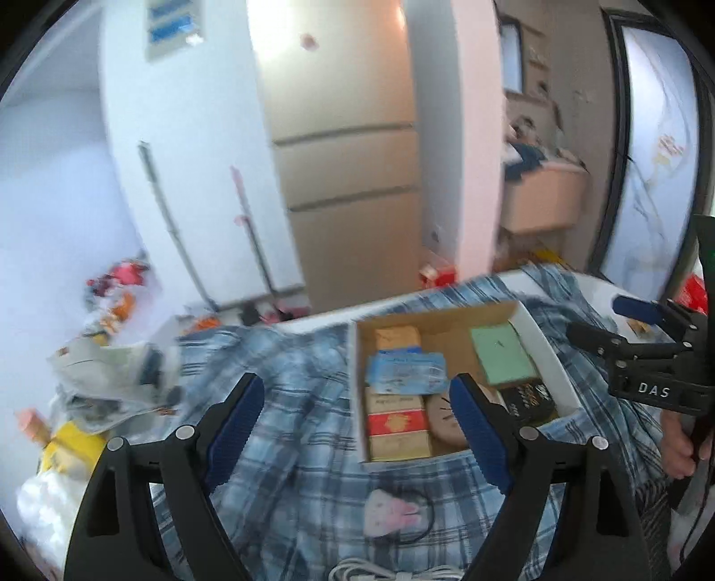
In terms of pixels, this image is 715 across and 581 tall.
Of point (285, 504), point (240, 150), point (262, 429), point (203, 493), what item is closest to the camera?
point (203, 493)

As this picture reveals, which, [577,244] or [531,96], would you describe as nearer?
[531,96]

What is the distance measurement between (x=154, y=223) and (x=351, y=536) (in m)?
1.687

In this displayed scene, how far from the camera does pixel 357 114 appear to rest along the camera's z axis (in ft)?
2.537

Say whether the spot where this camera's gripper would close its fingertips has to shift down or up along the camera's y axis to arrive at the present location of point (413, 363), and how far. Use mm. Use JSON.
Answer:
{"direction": "down", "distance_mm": 29}

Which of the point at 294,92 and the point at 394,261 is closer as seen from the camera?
the point at 294,92

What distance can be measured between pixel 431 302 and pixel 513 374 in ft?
0.589

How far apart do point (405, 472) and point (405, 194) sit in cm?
96.4

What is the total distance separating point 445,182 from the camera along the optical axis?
1.240 m

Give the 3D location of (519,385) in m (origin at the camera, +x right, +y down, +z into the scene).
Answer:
(0.188, 0.097, 0.269)

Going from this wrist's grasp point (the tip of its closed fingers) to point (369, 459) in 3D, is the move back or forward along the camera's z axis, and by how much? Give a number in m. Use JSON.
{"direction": "forward", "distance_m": 0.091}

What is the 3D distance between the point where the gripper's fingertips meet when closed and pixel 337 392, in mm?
202

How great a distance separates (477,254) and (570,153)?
3.610 feet

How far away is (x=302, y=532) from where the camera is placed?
0.177 m

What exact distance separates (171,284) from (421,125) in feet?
5.800

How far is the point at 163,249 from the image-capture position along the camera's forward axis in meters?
1.321

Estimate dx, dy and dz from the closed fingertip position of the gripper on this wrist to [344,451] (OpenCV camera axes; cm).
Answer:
(-1.4, 12.3, 12.8)

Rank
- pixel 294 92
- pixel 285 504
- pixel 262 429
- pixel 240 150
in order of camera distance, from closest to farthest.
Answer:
1. pixel 285 504
2. pixel 262 429
3. pixel 294 92
4. pixel 240 150

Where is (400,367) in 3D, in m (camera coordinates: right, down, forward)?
(0.044, 0.067, 0.272)

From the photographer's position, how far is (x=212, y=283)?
1554 mm

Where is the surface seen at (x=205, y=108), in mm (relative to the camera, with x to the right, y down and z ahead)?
(-757, -959, 957)

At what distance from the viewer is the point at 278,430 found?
264 mm

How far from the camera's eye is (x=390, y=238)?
1.093m

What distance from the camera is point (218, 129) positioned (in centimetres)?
105.0

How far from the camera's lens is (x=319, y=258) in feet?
3.542

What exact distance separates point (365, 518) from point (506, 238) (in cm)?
206.2

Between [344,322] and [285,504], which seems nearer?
[285,504]
